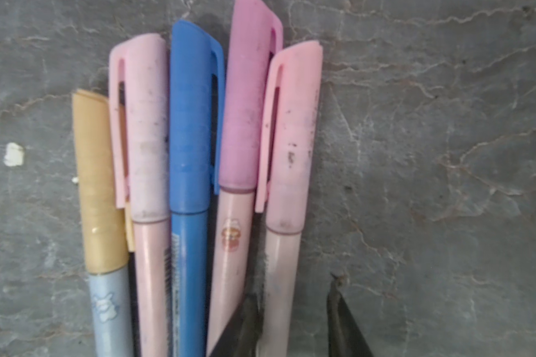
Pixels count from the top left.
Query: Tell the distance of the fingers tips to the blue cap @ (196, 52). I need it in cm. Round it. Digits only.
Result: 9
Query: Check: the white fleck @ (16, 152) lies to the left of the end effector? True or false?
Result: true
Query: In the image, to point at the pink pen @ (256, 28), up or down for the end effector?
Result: up
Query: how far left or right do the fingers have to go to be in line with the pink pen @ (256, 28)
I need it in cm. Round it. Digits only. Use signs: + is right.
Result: -1
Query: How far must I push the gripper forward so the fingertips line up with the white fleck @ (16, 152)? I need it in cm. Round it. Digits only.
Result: 3
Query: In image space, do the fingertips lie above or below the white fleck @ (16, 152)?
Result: below
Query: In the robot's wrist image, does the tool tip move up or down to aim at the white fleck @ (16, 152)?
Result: up
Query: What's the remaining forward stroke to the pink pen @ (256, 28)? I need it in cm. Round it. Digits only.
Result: 3
